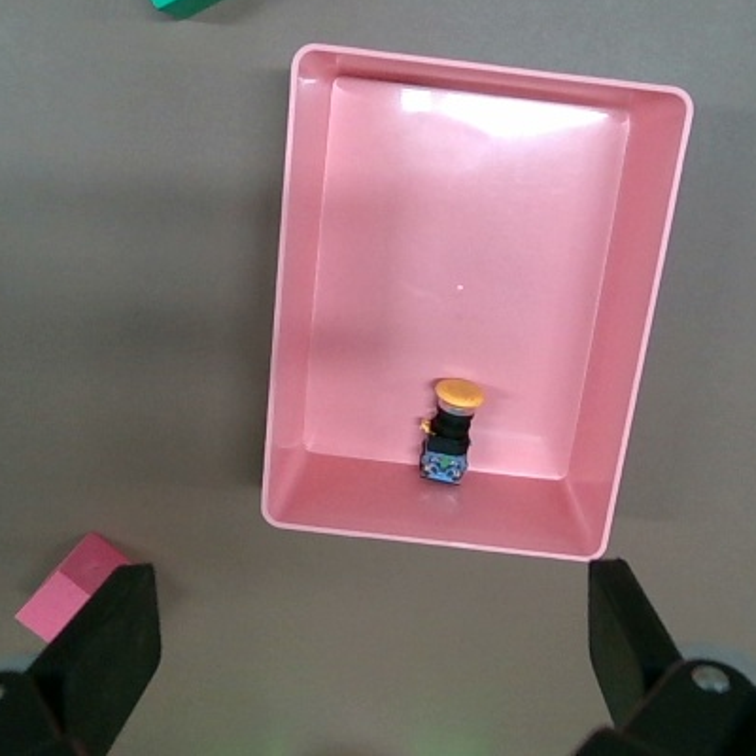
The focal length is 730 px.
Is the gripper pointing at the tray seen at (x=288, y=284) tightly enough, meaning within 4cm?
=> nope
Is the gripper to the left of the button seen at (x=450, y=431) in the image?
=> yep
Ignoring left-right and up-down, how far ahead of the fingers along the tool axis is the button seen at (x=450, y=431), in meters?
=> 0.397
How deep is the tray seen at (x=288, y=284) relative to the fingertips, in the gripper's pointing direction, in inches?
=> 13.6
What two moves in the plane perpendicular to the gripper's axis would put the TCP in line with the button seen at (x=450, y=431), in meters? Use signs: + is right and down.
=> (0.036, 0.085)
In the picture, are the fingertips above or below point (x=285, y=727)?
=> above
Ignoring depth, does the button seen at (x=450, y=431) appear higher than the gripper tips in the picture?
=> yep
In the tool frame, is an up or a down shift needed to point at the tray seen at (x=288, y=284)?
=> up
